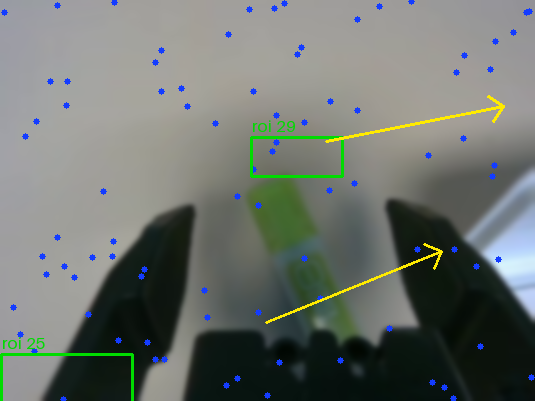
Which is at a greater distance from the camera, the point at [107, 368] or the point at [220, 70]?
The point at [220, 70]
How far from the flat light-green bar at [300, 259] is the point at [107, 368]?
3.9 inches
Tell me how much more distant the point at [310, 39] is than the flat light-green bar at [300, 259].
1.3 inches
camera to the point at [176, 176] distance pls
6.8 inches
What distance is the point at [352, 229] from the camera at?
6.6 inches
